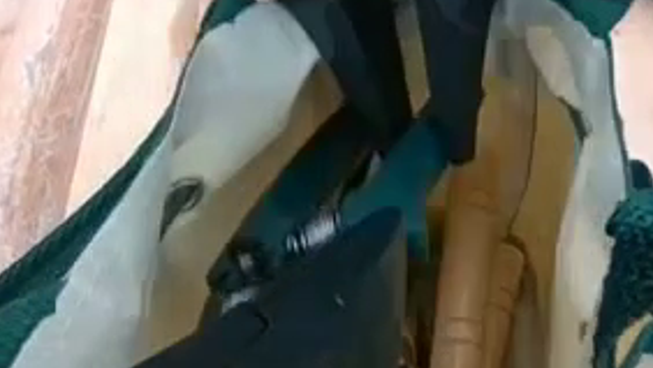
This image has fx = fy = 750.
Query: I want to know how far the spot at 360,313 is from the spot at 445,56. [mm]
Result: roughly 98 millimetres
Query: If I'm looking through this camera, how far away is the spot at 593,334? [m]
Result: roughly 0.095 metres
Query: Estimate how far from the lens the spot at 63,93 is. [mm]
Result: roughly 392 millimetres
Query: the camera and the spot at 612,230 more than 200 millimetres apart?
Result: no
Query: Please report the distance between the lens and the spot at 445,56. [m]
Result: roughly 0.166 metres
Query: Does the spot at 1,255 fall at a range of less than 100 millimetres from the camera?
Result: no
